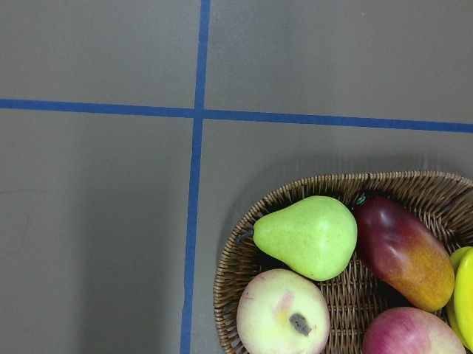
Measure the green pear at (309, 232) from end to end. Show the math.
Real size ≈ 7.4 cm
Endpoints: (276, 211), (350, 257)
Size in the image = √((350 - 276)² + (257 - 211)²) = 87 px
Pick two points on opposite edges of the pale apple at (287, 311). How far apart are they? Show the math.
Real size ≈ 7.8 cm
Endpoints: (237, 311), (327, 311)
Size in the image = 327 - 237 = 90 px
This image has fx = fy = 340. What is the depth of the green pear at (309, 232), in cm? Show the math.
Distance from the camera = focal length · real size / size in the image = 340 · 7.4 / 87 = 28.9 cm
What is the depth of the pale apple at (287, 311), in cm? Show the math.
Distance from the camera = focal length · real size / size in the image = 340 · 7.8 / 90 = 29.5 cm
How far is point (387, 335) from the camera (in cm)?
28.1
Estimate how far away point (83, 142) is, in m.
0.359
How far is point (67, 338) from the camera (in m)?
0.348
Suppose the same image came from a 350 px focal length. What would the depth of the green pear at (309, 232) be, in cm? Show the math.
Distance from the camera = focal length · real size / size in the image = 350 · 7.4 / 87 = 29.8 cm
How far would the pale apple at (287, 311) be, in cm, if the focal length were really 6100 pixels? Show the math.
Distance from the camera = focal length · real size / size in the image = 6100 · 7.8 / 90 = 528.7 cm
